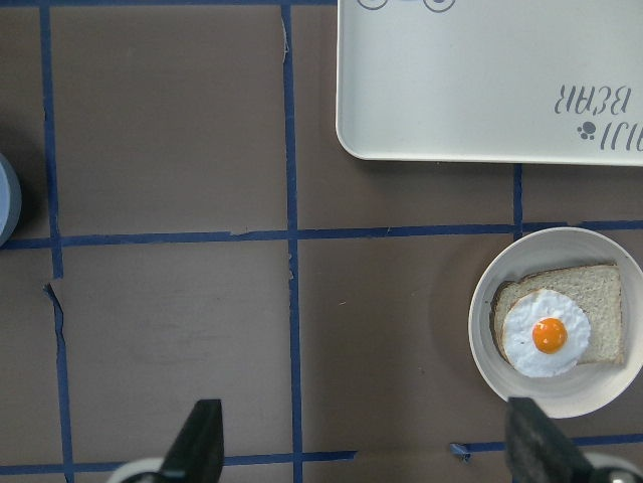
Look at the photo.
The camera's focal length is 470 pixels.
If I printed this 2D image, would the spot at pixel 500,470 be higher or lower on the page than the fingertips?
lower

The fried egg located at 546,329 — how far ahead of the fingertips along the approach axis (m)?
0.306

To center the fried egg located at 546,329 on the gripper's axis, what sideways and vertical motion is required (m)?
right: 0.209, down: 0.064

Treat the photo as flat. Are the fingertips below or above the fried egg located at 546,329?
below

